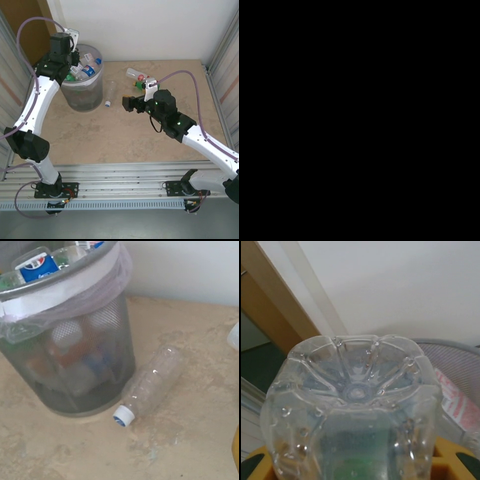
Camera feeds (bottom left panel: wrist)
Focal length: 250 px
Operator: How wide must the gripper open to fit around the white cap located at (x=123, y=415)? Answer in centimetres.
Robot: 3.1
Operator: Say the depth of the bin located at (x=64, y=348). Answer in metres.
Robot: 0.339
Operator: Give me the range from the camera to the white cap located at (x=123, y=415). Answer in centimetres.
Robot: 39.7
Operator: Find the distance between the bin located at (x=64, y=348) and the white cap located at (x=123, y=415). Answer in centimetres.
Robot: 14.7
